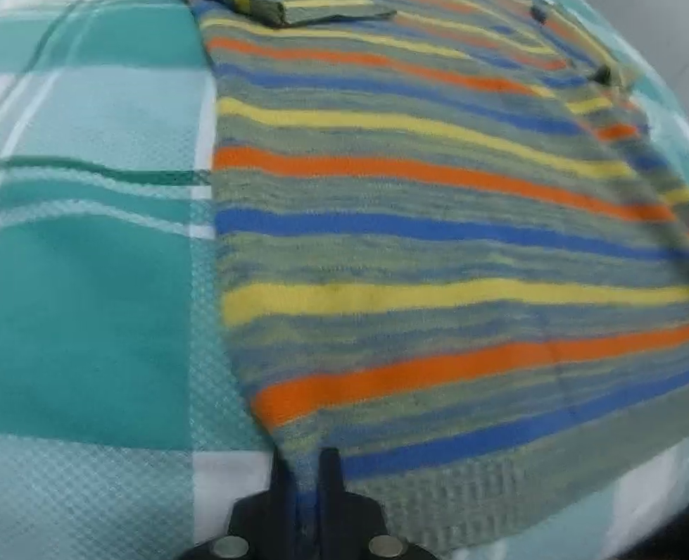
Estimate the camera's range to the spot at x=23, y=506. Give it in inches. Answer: 2.7 inches
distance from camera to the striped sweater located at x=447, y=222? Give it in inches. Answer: 5.7 inches
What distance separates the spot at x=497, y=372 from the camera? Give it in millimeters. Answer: 122 millimeters
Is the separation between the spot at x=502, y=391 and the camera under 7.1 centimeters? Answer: No
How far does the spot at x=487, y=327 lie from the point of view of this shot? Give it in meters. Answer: 0.128 meters
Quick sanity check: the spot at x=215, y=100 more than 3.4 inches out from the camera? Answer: Yes
